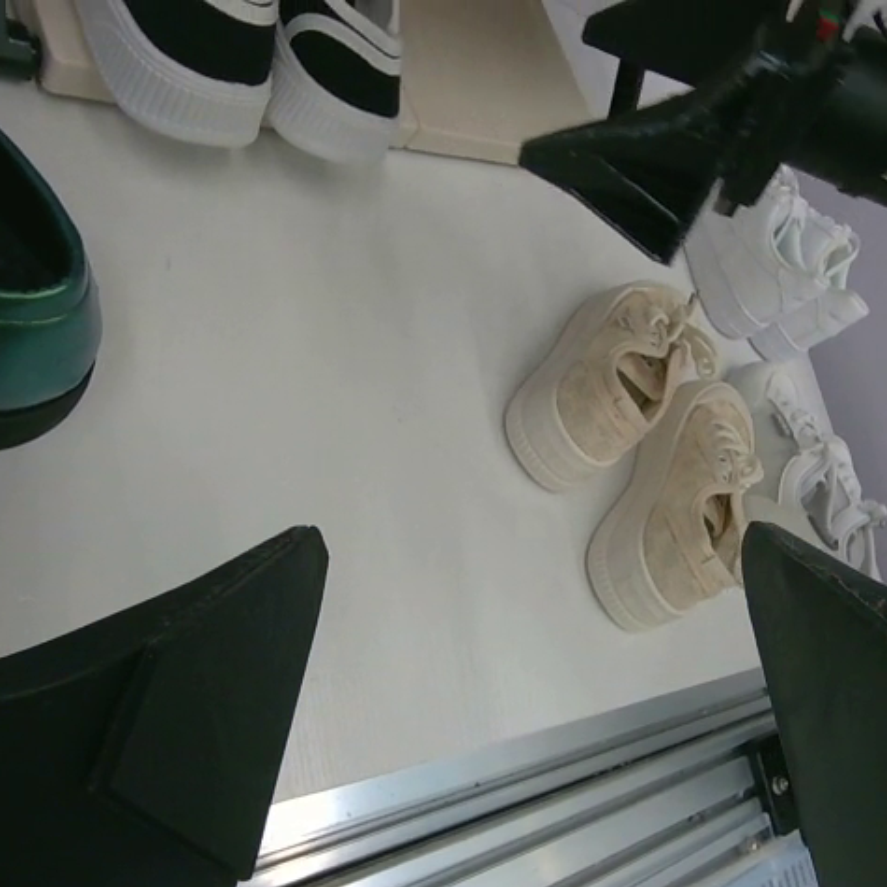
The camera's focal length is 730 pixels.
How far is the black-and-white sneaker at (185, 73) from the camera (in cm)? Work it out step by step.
Physical size ≈ 7.7 cm
Edge pixels: (101, 73), (269, 73)
Size in pixels = 269 - 101 = 168 px
Depth = focal length × physical size / size in pixels = 730 × 7.7 / 168 = 33.5 cm
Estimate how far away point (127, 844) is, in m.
0.079
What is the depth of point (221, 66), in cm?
33.9
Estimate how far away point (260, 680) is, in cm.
11.6
